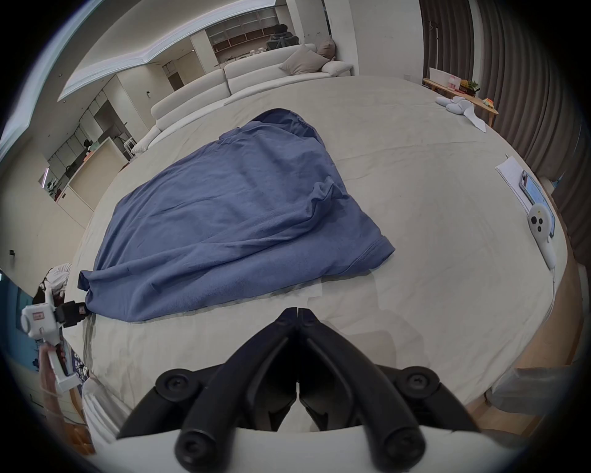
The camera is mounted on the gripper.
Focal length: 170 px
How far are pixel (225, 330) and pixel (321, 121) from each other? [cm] The actual distance between pixel (225, 330) and pixel (321, 121) is close to 41.6 cm.
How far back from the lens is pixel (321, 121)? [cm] From where the picture was taken, pixel (321, 121) is about 33.2 cm away.
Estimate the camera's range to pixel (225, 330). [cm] The estimated depth of pixel (225, 330) from the camera is 16.1 cm.
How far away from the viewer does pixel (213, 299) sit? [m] Pixel (213, 299) appears at a camera distance of 0.174 m.
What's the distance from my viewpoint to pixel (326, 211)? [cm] In this image, the depth of pixel (326, 211) is roughly 18.5 cm.
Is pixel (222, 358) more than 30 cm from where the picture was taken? No.
